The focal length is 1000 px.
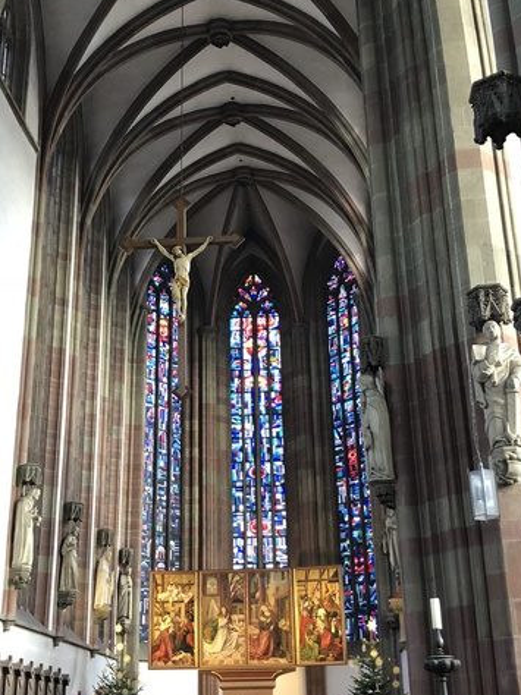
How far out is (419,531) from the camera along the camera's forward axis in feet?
38.4

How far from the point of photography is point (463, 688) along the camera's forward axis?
10472 millimetres

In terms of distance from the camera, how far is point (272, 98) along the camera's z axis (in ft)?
84.2

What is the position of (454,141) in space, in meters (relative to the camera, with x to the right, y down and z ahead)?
(2.27, -2.42, 11.88)

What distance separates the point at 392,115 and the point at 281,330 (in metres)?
19.2

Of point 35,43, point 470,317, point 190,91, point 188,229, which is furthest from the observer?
point 188,229

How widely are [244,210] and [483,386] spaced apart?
22084 mm

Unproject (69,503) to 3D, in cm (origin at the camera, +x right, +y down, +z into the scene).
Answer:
(-418, 343, 2173)

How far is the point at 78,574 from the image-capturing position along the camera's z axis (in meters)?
22.4

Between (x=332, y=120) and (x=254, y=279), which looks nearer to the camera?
(x=332, y=120)

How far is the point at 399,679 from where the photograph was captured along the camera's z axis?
65.3 ft

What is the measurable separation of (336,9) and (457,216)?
992 cm

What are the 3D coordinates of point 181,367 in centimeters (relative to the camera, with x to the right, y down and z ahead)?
(-132, 33, 1653)

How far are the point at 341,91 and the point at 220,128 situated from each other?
15.3 ft

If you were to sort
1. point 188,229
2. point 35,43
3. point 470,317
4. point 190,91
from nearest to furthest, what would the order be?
1. point 470,317
2. point 35,43
3. point 190,91
4. point 188,229

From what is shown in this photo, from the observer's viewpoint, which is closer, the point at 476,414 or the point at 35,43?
the point at 476,414

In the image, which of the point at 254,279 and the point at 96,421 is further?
the point at 254,279

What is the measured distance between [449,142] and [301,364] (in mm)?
19785

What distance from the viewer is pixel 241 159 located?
28.5 meters

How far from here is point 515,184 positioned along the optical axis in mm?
11919

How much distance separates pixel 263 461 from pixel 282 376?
2.82 m

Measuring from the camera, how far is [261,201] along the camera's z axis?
100 ft

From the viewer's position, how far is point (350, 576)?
94.5 ft
